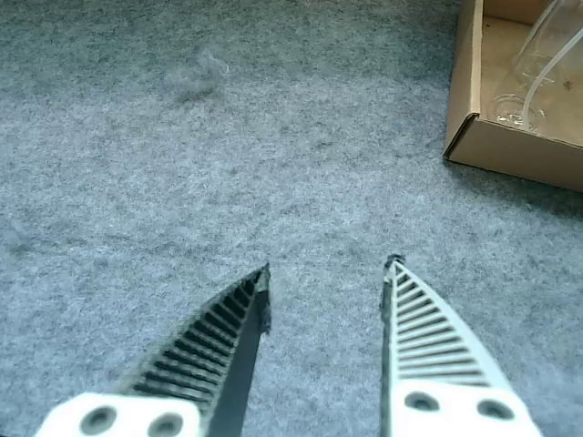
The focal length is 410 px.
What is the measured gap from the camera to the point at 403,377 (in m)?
0.08

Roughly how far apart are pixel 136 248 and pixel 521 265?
0.694 feet

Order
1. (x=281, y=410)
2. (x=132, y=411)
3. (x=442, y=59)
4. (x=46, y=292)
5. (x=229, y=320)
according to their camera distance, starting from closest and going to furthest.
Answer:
(x=132, y=411), (x=229, y=320), (x=281, y=410), (x=46, y=292), (x=442, y=59)

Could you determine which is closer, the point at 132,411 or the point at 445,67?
the point at 132,411

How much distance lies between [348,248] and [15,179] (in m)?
0.20

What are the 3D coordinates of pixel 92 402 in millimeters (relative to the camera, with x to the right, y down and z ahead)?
(-35, 33, 74)

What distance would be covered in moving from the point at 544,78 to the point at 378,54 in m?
0.12

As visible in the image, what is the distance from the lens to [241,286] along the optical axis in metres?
0.12

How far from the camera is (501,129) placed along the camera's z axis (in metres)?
0.22

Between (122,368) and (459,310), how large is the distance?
17.0 centimetres

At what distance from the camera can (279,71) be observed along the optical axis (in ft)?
0.95

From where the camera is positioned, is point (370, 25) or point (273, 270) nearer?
point (273, 270)

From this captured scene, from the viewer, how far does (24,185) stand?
0.792 ft

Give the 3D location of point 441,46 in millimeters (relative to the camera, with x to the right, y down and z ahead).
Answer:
(113, -128, 308)

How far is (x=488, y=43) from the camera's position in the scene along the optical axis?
312 mm

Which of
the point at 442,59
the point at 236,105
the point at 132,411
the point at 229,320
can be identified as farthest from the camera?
the point at 442,59

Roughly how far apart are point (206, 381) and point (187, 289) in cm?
13.4

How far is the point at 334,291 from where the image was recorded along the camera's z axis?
0.711 feet

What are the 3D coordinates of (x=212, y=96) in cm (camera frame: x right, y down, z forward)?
(-5.2, -8.3, 27.8)

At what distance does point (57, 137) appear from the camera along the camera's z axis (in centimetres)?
25.8

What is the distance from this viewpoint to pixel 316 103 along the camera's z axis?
0.28 meters

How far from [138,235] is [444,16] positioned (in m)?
0.28

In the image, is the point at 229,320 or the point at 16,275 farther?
the point at 16,275
